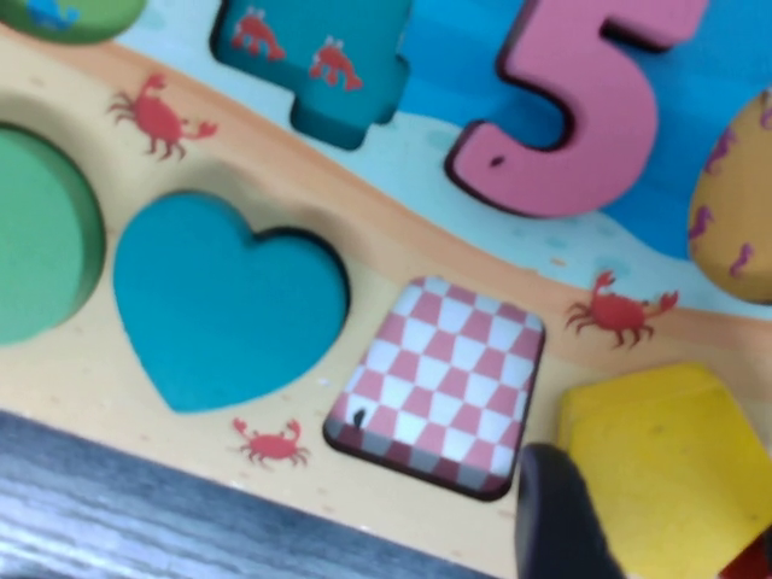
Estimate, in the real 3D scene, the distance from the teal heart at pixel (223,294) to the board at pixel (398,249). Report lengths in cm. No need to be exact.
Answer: approx. 2 cm
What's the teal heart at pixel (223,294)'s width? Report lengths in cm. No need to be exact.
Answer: approx. 3 cm
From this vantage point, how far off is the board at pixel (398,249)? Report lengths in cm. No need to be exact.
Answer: approx. 9 cm
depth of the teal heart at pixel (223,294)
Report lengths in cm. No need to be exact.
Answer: approx. 9 cm
